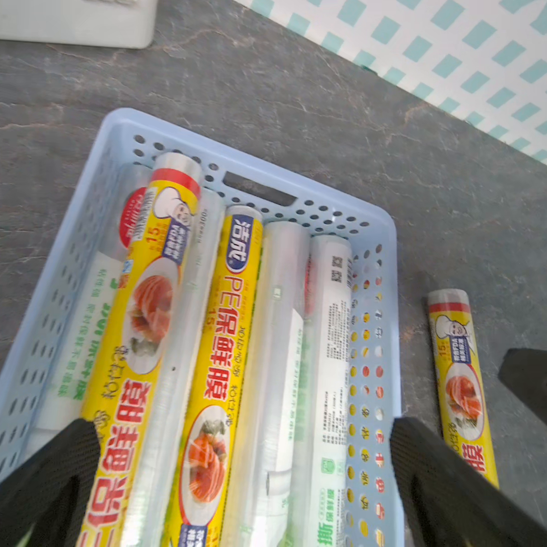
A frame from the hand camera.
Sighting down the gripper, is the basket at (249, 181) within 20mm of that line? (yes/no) no
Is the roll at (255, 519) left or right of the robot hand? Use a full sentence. Aligning the TCP with the roll at (255, 519) requires a shift to the right.
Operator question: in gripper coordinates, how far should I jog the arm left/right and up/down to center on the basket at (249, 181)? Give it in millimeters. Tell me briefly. Move 9mm right and 30mm up.
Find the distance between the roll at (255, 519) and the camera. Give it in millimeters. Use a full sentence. The camera sees the roll at (255, 519) at a depth of 208mm.
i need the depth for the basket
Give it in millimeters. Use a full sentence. Judging by eye, the basket is 260mm from the camera.
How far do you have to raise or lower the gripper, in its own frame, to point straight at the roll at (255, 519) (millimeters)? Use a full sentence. Relative to where the jaws point in the wrist view, the roll at (255, 519) is 150mm down.
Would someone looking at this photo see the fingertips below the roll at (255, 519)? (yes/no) No.
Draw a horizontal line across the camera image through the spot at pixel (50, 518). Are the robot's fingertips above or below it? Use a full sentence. In the camera image, the robot's fingertips are above the spot at pixel (50, 518).
